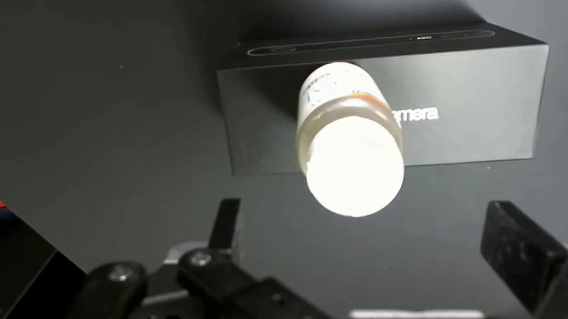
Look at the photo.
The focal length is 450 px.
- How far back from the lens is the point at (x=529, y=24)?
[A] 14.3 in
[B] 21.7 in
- A
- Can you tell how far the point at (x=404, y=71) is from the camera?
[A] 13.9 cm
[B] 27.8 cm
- B
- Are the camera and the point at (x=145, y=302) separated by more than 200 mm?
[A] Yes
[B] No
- B
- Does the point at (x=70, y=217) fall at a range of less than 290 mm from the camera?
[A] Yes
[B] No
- B
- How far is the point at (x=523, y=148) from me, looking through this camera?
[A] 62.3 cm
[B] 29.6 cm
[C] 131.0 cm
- B
